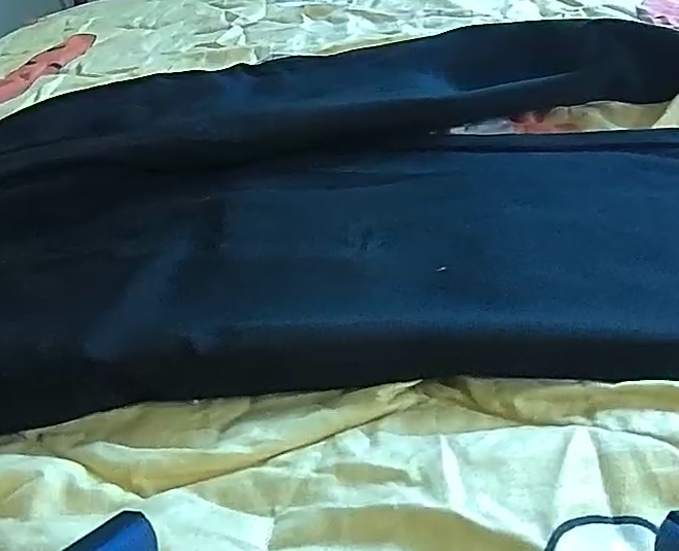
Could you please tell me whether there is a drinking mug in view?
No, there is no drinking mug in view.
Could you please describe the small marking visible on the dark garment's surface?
There is a tiny pale speck on it.
What's the camera's distance to the black pants near [418, 247]? I need it in centimetres.
27.0
Is point [349, 377] farther from the camera than point [464, 48]? (yes/no)
no
distance from camera to point [3, 517]? I need it in centimetres.
17.8
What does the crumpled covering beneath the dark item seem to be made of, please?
It seems to be made of thin, wrinkled fabric.
